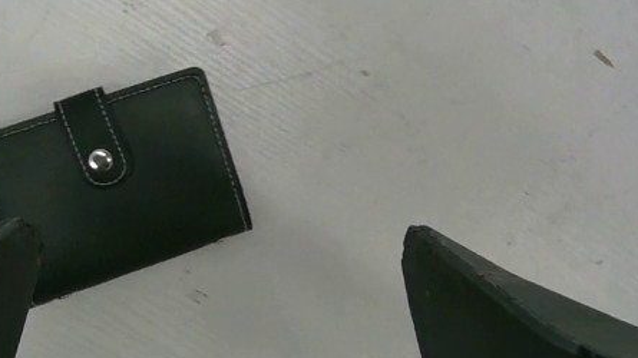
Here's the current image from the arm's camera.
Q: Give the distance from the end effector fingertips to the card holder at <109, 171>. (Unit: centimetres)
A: Close to 12.4 cm.
